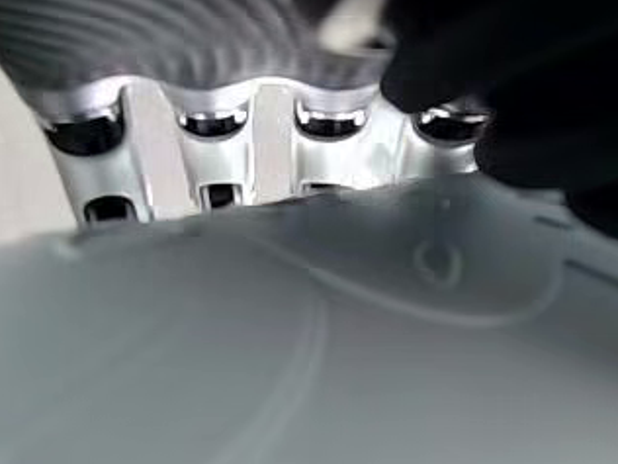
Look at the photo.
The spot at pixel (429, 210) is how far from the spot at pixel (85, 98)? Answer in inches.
around 2.2 in
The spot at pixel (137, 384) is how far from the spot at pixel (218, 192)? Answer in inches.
around 3.1 in
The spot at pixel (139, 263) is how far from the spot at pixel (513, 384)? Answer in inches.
around 2.0 in
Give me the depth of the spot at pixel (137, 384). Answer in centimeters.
around 7.1 cm
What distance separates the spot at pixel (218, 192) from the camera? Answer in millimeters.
around 144 mm
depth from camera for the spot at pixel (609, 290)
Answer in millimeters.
around 87 mm
